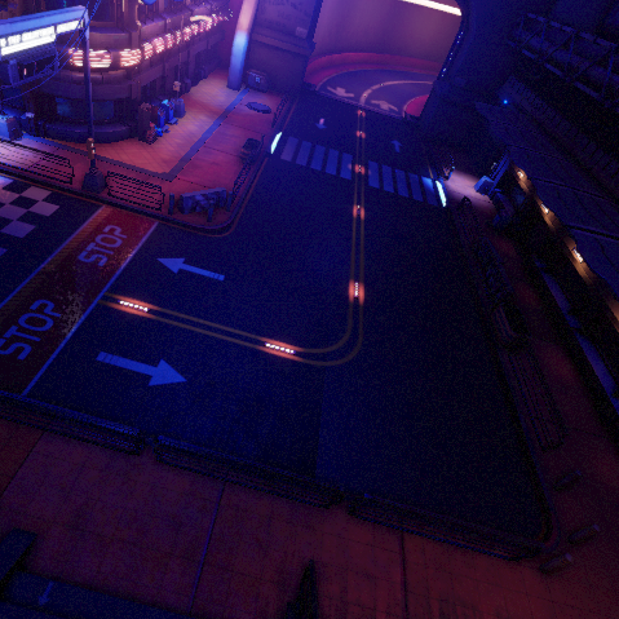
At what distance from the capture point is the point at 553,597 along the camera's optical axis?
37.9 ft

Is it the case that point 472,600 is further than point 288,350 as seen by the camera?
No

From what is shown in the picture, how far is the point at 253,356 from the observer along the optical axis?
48.3ft

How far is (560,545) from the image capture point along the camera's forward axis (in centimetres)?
1275

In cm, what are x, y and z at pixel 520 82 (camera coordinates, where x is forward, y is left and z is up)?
(3373, -1604, 1755)

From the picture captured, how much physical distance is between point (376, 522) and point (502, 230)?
75.0 feet

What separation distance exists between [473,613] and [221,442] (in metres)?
7.66

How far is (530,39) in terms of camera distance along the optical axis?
3062 centimetres

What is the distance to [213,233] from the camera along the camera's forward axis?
64.0 ft

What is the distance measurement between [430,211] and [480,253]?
5.68 meters

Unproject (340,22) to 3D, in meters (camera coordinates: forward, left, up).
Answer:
(50.61, -3.47, 34.51)

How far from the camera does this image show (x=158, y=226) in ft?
61.1

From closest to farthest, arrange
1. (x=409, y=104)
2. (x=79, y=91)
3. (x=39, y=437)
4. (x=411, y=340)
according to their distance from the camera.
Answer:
(x=39, y=437) < (x=411, y=340) < (x=79, y=91) < (x=409, y=104)

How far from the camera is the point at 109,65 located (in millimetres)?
19858

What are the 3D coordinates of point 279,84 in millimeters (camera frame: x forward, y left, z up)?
(38096, 2911, 20666)

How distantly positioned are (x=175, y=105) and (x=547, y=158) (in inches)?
891

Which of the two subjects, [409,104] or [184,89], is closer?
[184,89]

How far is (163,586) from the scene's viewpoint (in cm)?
886

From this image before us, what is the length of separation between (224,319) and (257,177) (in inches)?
499

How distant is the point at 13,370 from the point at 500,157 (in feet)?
117

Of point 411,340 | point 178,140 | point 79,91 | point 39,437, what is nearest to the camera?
point 39,437

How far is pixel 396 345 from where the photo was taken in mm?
17420
